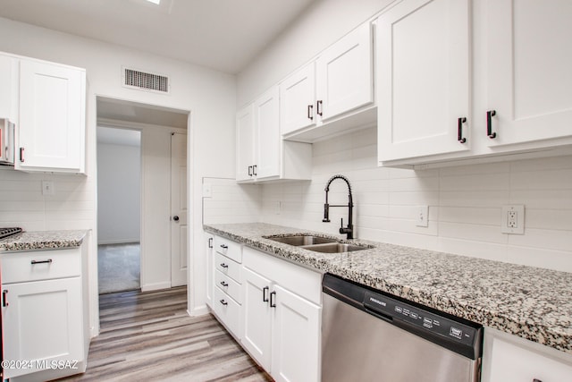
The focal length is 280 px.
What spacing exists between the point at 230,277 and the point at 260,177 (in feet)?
2.93

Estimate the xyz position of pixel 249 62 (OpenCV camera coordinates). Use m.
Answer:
(-0.37, -1.31, 2.87)

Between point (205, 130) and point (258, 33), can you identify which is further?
point (205, 130)

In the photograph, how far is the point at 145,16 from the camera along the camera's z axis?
214 cm

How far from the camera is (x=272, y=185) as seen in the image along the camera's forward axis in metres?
2.99

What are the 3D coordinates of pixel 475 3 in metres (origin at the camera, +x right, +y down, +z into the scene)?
(0.70, -0.69, 1.03)

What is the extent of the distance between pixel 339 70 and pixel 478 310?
4.54 feet

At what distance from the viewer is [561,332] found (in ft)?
1.94

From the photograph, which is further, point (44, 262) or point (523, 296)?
point (44, 262)

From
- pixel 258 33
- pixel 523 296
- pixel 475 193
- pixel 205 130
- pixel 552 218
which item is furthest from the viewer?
pixel 205 130

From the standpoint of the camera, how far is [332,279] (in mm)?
1193

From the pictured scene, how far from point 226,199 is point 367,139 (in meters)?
1.70

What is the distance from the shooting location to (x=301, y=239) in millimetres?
2217

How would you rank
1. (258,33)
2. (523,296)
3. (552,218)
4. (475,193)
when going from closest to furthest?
(523,296) < (552,218) < (475,193) < (258,33)

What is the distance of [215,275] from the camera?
8.55 feet

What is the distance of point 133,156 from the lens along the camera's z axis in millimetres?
7141

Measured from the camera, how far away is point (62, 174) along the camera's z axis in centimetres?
227

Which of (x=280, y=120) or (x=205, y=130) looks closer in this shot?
(x=280, y=120)

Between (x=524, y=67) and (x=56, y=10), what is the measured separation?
2842 millimetres

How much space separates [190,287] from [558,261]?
2.77 metres

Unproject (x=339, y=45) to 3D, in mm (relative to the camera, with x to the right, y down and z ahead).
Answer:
(310, -848, 1642)

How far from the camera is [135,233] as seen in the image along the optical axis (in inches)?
281

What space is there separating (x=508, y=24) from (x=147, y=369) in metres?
2.67
